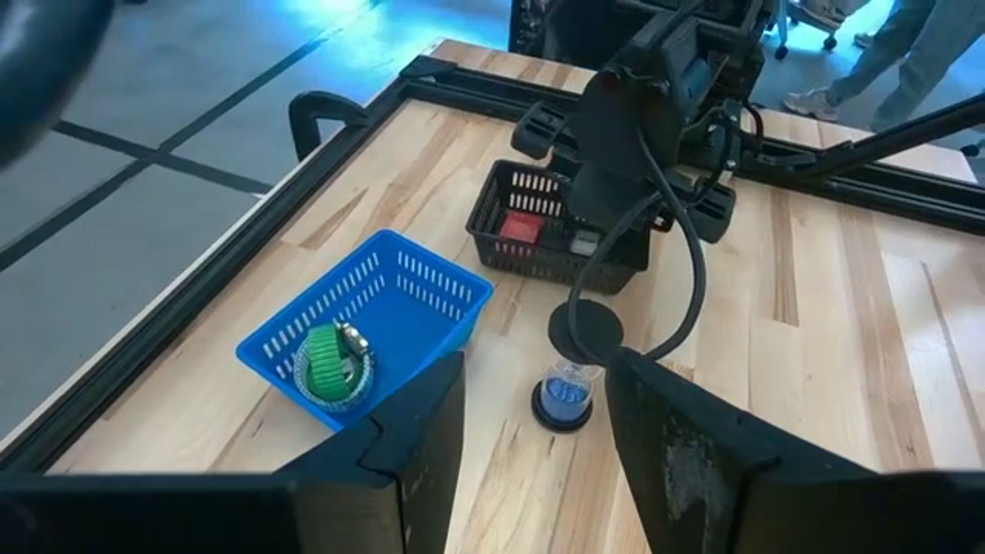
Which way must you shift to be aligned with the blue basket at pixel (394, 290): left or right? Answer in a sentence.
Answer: Aligning the TCP with the blue basket at pixel (394, 290) requires a shift to the left.
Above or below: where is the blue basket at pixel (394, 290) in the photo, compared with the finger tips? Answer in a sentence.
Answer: The blue basket at pixel (394, 290) appears above the finger tips in the photo.
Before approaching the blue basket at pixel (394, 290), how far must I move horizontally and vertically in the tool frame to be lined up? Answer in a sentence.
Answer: The alignment correction needed for the blue basket at pixel (394, 290) in gripper coordinates is 0.100 meters to the left and 0.100 meters down.
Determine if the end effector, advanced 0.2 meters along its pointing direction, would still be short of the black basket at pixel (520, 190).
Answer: yes
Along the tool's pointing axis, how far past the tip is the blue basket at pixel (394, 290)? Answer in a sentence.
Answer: The approach depth from the fingertips to the blue basket at pixel (394, 290) is about 0.311 meters.
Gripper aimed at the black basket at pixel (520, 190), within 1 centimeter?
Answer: no
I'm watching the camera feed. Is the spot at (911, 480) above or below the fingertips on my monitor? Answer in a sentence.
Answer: The spot at (911, 480) appears below the fingertips in the image.
